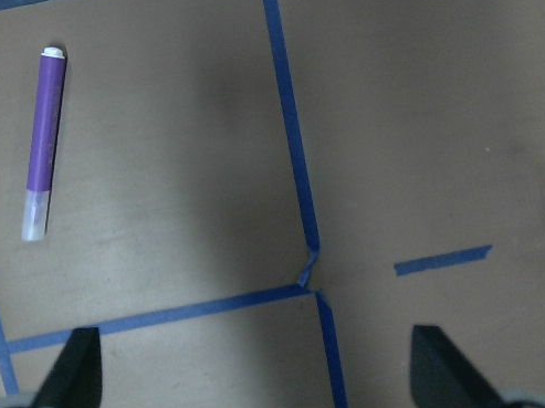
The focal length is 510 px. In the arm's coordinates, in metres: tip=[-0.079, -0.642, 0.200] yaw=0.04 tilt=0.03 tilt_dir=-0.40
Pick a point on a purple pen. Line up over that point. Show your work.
Purple pen: at (52, 70)
Where the gripper would land: (228, 195)
Gap right in the image: about -0.119 m
Gap up in the image: about 0.090 m
Image right, in the arm's axes = (cos(yaw), sin(yaw)) = (cos(0.04), sin(0.04)) = (0.999, 0.040)
Image up, in the arm's axes = (-sin(yaw), cos(yaw)) = (-0.040, 0.999)
Move = gap right * image right + gap up * image up = -0.119 * (0.999, 0.040) + 0.090 * (-0.040, 0.999) = (-0.122, 0.085) m
Goal = tip + move = (-0.079, -0.642) + (-0.122, 0.085) = (-0.201, -0.557) m
Length of the move = sqrt((-0.122)^2 + 0.085^2) = 0.149 m
Lined up before the move (within 0.02 m)? 0.149 >= 0.02, so no
